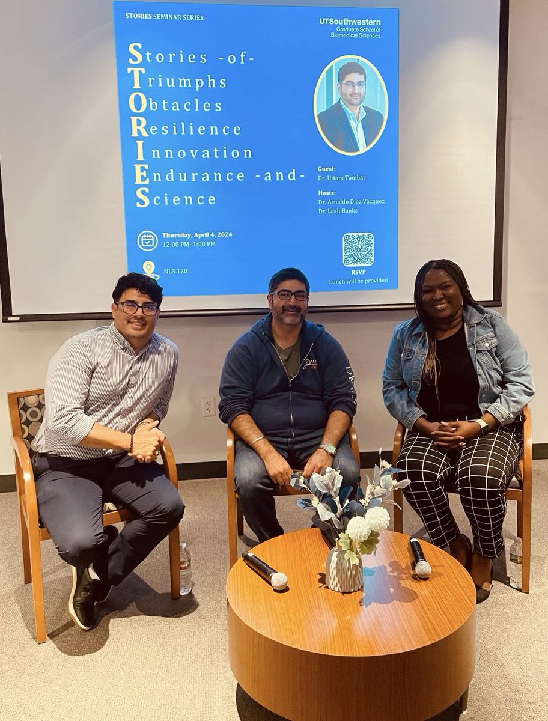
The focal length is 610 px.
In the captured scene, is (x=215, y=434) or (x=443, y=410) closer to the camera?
(x=443, y=410)

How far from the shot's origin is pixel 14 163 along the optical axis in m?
3.15

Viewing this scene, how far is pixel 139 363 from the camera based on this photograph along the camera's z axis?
2391 mm

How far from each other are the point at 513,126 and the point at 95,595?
3.27 m

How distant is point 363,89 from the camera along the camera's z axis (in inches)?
130

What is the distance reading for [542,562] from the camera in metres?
2.62

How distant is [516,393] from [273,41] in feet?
7.19

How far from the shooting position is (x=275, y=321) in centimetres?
269

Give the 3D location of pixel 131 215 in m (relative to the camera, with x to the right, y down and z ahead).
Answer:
(-0.76, -0.78, 3.27)

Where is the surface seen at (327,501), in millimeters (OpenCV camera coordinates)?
(157, 412, 1778)

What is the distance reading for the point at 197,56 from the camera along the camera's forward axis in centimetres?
317

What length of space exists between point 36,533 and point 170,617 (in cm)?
60

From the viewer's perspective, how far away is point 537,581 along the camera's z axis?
2.47 meters

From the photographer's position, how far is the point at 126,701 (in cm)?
185

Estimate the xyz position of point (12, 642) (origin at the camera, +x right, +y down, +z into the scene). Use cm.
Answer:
(-92, 100, 215)

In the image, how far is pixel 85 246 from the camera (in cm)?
327

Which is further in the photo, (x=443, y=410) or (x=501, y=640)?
(x=443, y=410)

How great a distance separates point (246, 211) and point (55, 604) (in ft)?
7.03

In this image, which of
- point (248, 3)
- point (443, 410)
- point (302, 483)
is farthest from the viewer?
point (248, 3)

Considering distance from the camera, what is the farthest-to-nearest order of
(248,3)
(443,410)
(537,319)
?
1. (537,319)
2. (248,3)
3. (443,410)

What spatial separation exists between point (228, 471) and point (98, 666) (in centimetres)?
84

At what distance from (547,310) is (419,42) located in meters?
1.73

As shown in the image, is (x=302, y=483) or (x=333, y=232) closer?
(x=302, y=483)
